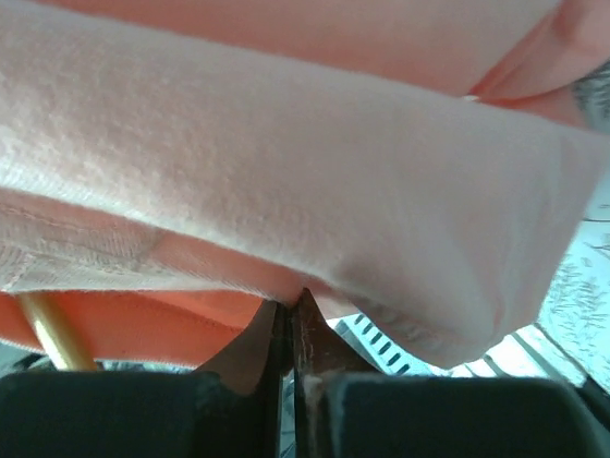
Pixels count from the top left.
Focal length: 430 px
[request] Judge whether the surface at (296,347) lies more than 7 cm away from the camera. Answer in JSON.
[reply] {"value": true}
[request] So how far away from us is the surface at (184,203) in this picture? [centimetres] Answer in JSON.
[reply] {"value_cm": 8.5}
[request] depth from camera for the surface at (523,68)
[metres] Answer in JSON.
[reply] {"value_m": 0.217}
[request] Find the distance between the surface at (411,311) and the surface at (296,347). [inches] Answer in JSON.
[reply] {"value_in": 1.8}
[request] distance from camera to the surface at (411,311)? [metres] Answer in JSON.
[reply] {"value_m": 0.121}
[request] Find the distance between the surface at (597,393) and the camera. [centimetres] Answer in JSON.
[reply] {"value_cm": 25.9}
